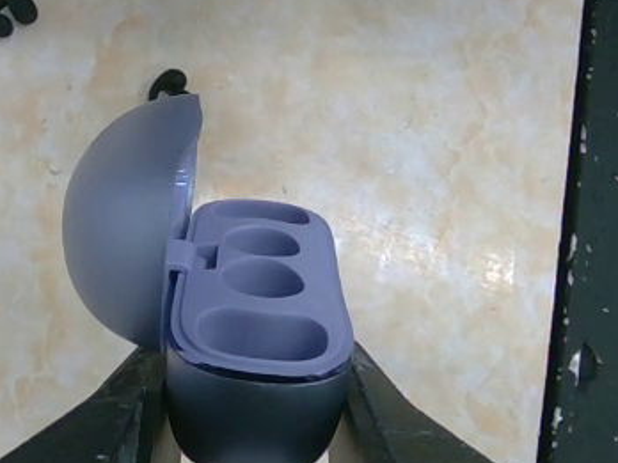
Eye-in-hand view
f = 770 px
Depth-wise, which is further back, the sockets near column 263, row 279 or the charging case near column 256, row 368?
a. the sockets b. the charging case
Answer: a
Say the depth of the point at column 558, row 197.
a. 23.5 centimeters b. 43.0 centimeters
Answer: b
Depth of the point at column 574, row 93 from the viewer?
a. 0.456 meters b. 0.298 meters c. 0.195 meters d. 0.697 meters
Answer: a
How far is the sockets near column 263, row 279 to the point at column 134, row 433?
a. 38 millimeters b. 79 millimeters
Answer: a
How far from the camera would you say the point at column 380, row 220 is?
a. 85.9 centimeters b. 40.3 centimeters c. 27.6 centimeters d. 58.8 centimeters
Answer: b
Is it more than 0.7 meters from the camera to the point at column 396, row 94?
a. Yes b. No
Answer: b
